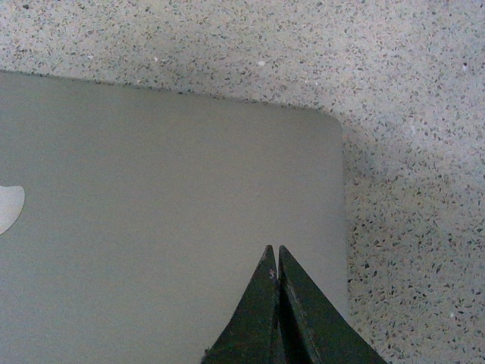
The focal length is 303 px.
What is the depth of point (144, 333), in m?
0.156
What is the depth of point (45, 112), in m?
0.198
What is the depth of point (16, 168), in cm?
18.8
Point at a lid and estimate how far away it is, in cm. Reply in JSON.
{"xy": [167, 197], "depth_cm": 17.5}
